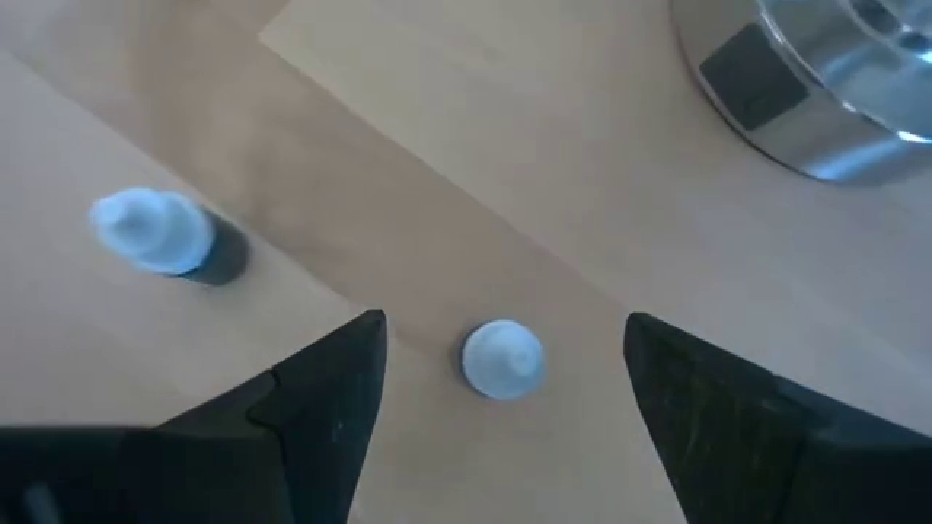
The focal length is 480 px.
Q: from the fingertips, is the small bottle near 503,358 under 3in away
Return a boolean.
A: true
